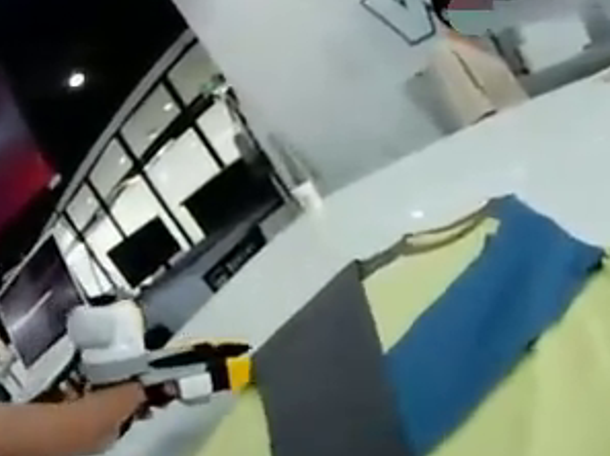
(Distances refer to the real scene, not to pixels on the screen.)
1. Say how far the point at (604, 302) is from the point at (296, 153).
About 9.6 feet
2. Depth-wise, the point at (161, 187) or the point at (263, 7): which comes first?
The point at (263, 7)
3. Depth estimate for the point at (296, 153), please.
About 10.1 feet
